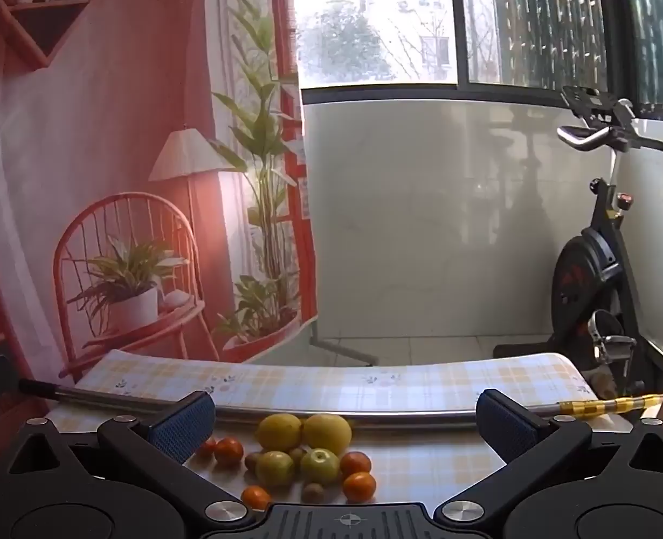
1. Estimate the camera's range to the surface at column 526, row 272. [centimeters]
154.9 centimeters
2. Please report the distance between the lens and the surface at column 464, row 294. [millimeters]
1610 millimeters
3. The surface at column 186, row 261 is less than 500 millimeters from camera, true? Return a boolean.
False
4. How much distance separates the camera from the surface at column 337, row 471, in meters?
0.434 meters
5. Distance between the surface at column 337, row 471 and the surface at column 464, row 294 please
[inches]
51.3 inches
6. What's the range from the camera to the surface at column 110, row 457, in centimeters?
7.1 centimeters
